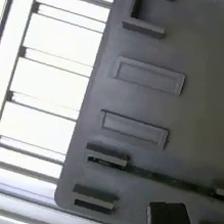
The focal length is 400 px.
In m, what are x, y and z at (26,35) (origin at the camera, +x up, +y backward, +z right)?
(0.066, -0.348, -0.074)

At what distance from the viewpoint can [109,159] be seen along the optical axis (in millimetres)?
318

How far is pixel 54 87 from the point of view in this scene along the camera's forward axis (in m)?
0.35

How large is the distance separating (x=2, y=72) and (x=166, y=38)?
5.61 inches

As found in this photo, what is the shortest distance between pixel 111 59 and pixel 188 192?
0.13 meters

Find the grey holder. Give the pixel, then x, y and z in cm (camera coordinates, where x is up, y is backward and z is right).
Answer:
(218, 97), at (1.2, -33.2, 8.9)

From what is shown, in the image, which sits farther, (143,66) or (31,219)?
(31,219)

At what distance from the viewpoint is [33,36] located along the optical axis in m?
0.34

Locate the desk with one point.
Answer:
(45, 55)

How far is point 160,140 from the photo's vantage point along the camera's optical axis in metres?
0.33

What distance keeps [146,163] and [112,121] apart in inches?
1.82

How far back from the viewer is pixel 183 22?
0.33 meters

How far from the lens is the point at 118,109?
337 mm

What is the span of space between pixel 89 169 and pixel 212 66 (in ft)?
0.44

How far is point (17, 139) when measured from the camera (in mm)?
353

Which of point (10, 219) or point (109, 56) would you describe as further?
point (10, 219)

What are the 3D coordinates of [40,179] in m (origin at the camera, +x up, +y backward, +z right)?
(-0.058, -0.354, -0.061)

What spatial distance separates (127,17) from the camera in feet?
0.97
